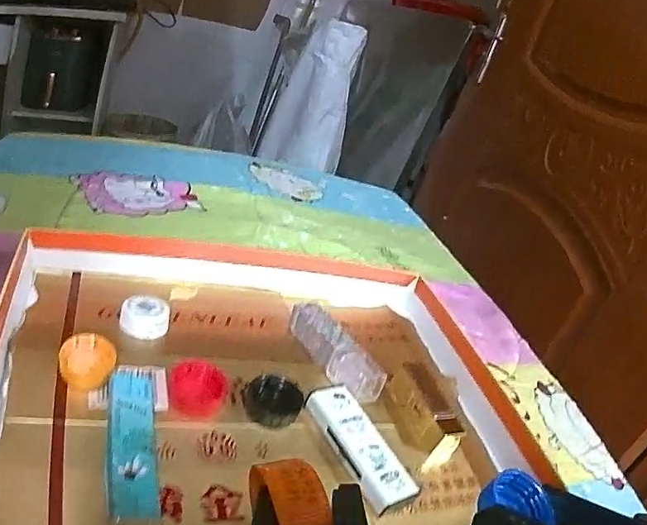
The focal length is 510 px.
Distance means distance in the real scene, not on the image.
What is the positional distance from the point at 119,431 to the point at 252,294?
0.563ft

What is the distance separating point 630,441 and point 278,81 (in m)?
1.591

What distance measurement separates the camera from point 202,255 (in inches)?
13.54

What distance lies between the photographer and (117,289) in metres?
0.315

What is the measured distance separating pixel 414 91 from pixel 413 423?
1.419m

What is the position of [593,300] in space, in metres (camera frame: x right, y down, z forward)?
(0.407, 0.041, 0.692)

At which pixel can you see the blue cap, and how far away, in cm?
[516,493], 15.6 cm

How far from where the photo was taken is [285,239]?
1.520 feet

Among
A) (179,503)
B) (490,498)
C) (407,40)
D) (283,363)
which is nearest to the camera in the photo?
(490,498)

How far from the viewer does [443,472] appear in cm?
26.9

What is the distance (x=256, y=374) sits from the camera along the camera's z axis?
0.284m

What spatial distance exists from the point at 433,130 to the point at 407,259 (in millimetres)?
851

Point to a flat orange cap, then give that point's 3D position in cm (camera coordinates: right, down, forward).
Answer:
[294, 490], at (-0.6, 5.0, 10.5)

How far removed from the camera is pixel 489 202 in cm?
99.5

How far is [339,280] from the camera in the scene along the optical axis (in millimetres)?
390

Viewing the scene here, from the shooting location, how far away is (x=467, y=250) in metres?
1.037

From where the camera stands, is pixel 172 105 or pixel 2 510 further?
pixel 172 105

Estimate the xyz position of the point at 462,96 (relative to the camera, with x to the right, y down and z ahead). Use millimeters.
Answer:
(329, -412, 1157)

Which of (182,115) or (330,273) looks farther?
(182,115)
